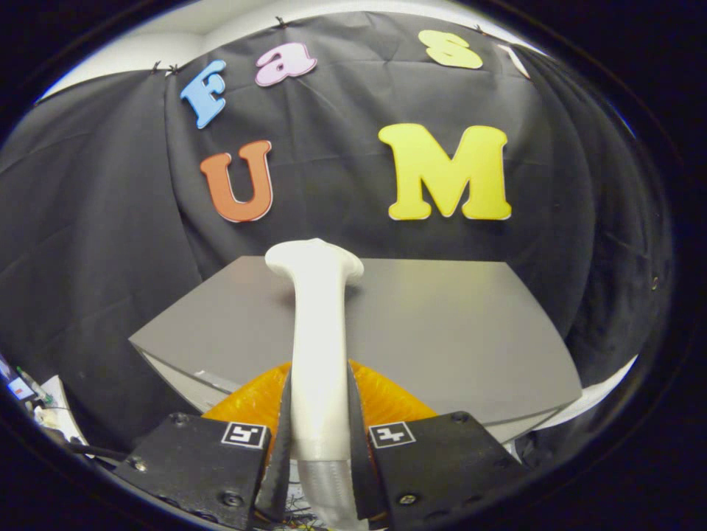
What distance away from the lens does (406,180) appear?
2.018 ft

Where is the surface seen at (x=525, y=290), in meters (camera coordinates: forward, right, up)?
(0.296, 0.274, -0.043)

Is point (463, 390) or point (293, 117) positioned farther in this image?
point (293, 117)

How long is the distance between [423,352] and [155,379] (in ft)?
3.148

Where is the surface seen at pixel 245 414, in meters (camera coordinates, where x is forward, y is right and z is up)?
(0.073, -0.043, -0.073)

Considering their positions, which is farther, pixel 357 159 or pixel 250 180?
pixel 250 180

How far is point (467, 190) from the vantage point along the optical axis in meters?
0.596

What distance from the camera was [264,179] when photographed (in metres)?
0.665

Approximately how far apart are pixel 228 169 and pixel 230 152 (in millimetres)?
71

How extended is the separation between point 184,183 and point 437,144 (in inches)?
35.16

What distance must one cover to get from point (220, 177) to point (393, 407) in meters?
0.873

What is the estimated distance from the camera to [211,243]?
29.86 inches

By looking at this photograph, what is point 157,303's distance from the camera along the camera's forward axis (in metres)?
0.642

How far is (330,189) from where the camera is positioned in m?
0.661

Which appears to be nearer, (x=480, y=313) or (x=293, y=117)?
(x=480, y=313)

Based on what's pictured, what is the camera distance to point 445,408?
0.144 meters

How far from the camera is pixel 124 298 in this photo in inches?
19.92
